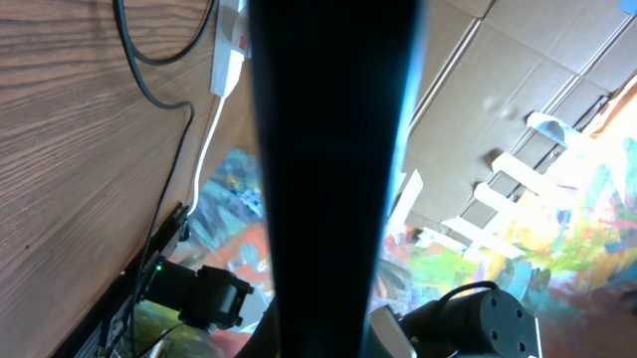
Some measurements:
Input: Need depth of the spot at <605, 265> from the camera. Report lengths in centimetres.
Output: 111.2 cm.
Input: Need depth of the spot at <585, 203> from the camera. Report lengths in centimetres.
Output: 99.7 cm.
Input: Need depth of the spot at <248, 185> from the camera. Report lengths in centimetres.
Output: 108.3 cm.
Input: Need depth of the spot at <397, 249> from the camera. Report lengths in centimetres.
Output: 117.1 cm.
Input: Need depth of the spot at <459, 49> from the camera. Report lengths in centimetres.
Output: 81.3 cm.
Input: Need depth of the spot at <127, 103> from the camera. Report lengths in centimetres.
Output: 27.1 cm.
